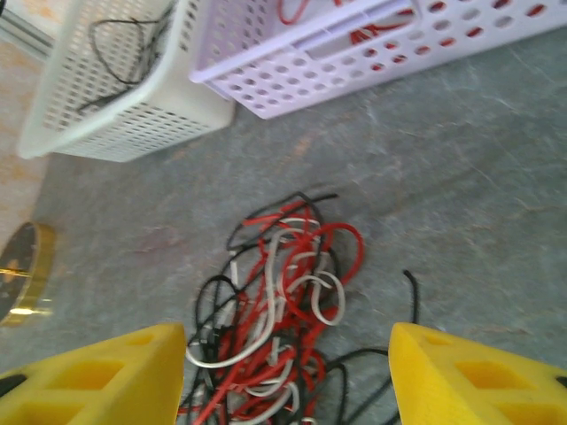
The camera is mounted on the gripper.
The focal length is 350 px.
(1) Let me check the distance from the spot at pixel <376, 257> to the spot at pixel <501, 291>.
[A] 141mm
[B] 70mm
[C] 99mm
Solution: B
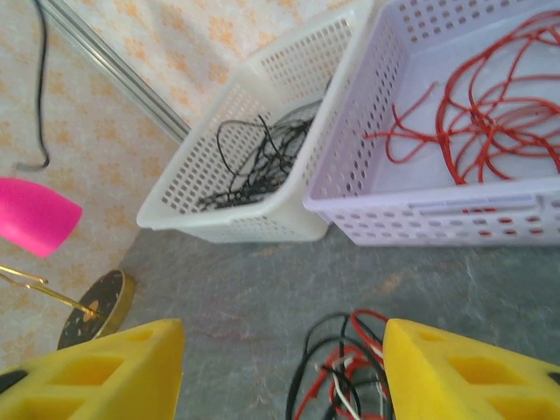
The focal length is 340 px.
(2) Let me check the distance from the spot at pixel <182, 302> to the spot at pixel <418, 392>.
[A] 637mm
[B] 419mm
[C] 276mm
[D] 969mm
Solution: B
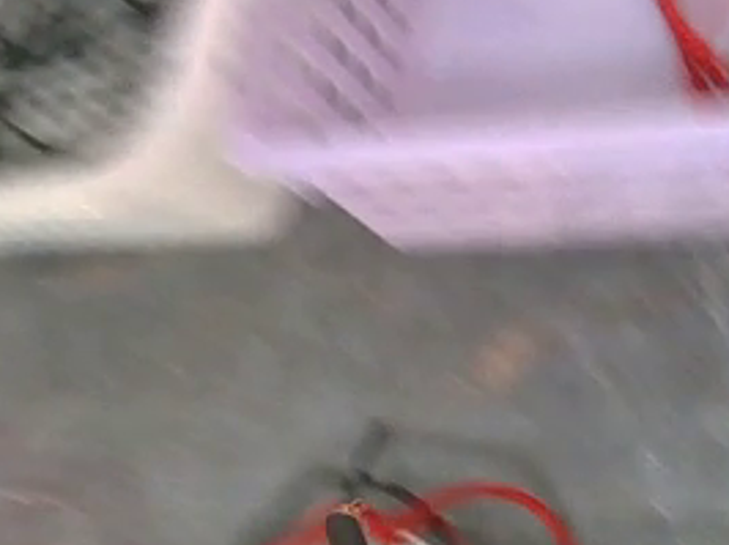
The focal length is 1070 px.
(3) Let me check the distance from the spot at pixel <486, 436> to the spot at pixel <291, 382>.
[A] 69mm
[B] 46mm
[C] 30mm
[D] 20mm
Solution: A
